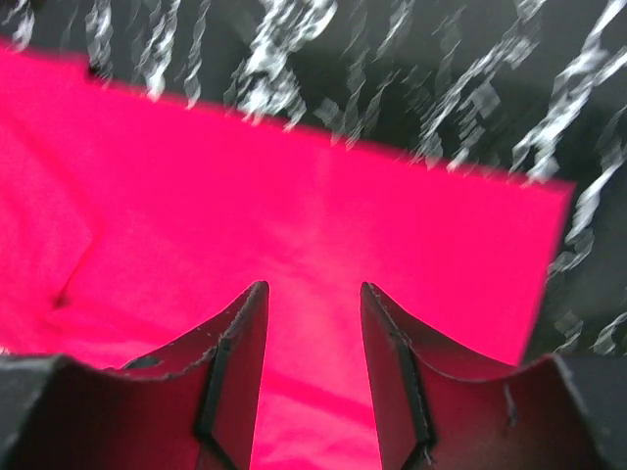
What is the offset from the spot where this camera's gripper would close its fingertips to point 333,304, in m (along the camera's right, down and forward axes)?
(0.015, 0.035, 0.171)

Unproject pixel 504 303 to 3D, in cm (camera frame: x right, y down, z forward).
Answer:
(14.0, 4.8, 28.7)

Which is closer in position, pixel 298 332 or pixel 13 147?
pixel 298 332

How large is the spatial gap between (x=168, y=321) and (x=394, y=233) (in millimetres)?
227

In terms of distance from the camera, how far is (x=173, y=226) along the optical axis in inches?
13.64

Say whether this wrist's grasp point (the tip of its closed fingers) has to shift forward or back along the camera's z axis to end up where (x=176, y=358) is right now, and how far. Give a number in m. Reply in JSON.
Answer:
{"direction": "back", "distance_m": 0.073}

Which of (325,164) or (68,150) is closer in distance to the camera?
(325,164)

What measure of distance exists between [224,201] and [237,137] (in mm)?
55

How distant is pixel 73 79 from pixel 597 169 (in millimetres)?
434

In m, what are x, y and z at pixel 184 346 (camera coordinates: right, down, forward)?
(-0.030, 0.024, 0.085)

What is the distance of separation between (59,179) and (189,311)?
0.599ft

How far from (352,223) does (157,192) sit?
0.18m

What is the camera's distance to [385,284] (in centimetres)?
30.7

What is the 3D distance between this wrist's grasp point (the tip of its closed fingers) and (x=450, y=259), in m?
0.18

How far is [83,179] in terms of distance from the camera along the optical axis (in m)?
0.36

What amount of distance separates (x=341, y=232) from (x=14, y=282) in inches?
13.89

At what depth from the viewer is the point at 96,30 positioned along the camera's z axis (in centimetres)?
33.8

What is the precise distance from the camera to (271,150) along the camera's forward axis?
31.3 centimetres

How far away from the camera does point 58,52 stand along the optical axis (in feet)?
1.15

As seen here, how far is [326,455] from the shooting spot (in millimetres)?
340

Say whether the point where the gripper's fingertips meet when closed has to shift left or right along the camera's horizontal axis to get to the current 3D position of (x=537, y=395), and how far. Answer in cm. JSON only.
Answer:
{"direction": "right", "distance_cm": 2.3}

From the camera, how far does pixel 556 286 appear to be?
0.905ft

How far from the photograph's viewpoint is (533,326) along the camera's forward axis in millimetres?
284

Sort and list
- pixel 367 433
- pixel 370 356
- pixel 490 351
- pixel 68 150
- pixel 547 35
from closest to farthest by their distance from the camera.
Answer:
pixel 370 356, pixel 547 35, pixel 490 351, pixel 367 433, pixel 68 150

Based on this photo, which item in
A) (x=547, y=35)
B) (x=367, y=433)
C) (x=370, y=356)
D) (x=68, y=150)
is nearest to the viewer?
(x=370, y=356)

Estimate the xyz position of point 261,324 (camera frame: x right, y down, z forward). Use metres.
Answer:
(-0.019, 0.029, 0.131)
